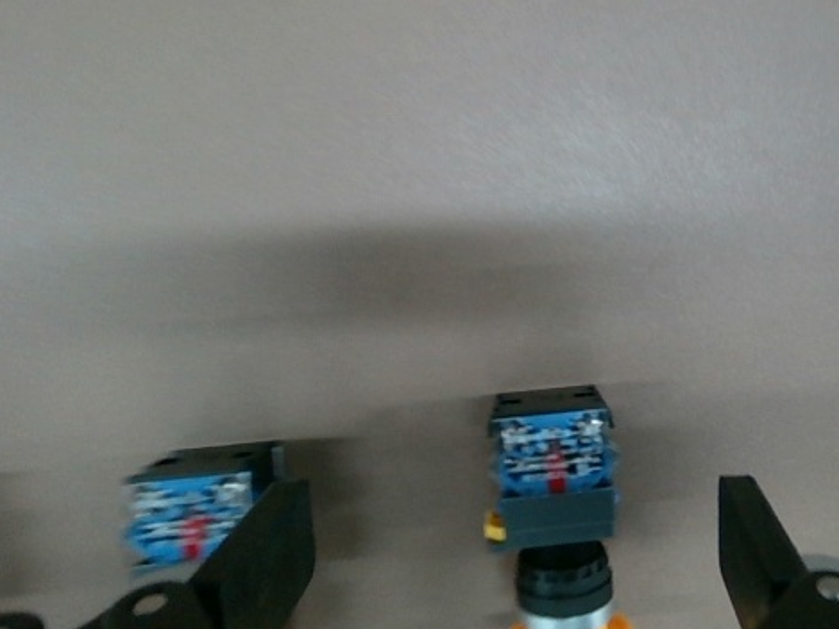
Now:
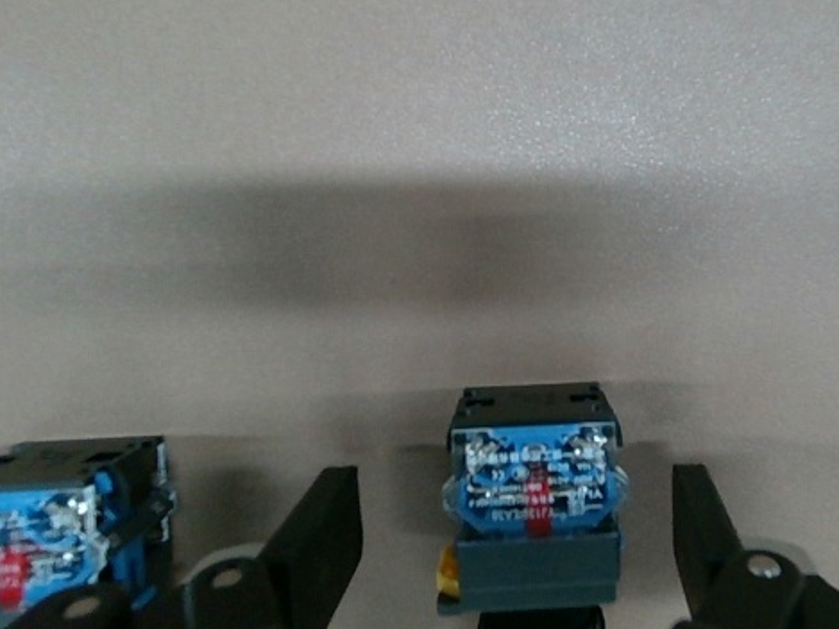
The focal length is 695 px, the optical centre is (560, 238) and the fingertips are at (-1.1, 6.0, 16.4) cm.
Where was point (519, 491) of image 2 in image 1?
[542, 461]
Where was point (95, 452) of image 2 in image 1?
[236, 452]
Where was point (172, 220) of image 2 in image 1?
[276, 276]
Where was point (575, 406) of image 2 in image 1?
[578, 400]
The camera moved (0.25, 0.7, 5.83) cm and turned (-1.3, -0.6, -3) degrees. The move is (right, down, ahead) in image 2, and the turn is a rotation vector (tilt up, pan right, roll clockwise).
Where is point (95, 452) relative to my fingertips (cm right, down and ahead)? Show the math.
In image 1: (236, 452)
Lens distortion: small
Corrected for the turn = (236, 452) rotated by (1.3, 0.6, 3) degrees = (237, 417)
Disparity in x = 237 - 95 = 142 px
Pixels from centre = 237 - 560 = -323 px
Depth = (focal length × move right - pixels from centre × move ahead) / disparity = (695 × 0.25 - (-323) × 5.83) / 142 = (173.75 - (-1883.09)) / 142 = 2056.84 / 142 = 14.5 cm
Right of the camera ≈ -9.9 cm
Down from the camera ≈ 4.5 cm
From the fingertips = (right, down, depth) - fingertips = (-9.9, 4.5, 14.5) - (-1.1, 6.0, 16.4) = (-8.8, -1.5, -1.9) cm
Between the fingers? no
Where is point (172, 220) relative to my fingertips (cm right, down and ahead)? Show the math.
In image 1: (276, 276)
Lens distortion: small
Corrected for the turn = (276, 276) rotated by (1.3, 0.6, 3) degrees = (283, 245)
Disparity in x = 283 - 172 = 111 px
Pixels from centre = 283 - 560 = -277 px
Depth = (focal length × move right - pixels from centre × move ahead) / disparity = (695 × 0.25 - (-277) × 5.83) / 111 = (173.75 - (-1614.91)) / 111 = 1788.66 / 111 = 16.1 cm
Right of the camera = (x - centre x) × depth / focal length = (172 - 560) × 16.1 / 695 = -9.0 cm
Down from the camera = (y - centre y) × depth / focal length = (220 - 238) × 16.1 / 695 = -0.4 cm
From the fingertips = (right, down, depth) - fingertips = (-9.0, -0.4, 16.1) - (-1.1, 6.0, 16.4) = (-7.9, -6.4, -0.3) cm
Between the fingers? no
